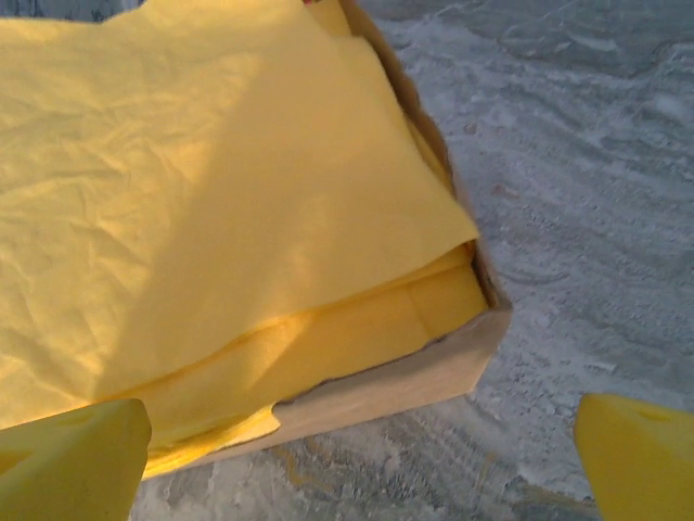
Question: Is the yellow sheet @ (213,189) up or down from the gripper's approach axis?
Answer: up

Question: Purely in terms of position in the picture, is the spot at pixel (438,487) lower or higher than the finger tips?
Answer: lower

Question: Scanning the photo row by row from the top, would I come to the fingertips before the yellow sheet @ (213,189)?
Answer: no

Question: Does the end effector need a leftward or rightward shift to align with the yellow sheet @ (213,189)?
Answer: left

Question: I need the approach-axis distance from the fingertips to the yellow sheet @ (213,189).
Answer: 6.4cm

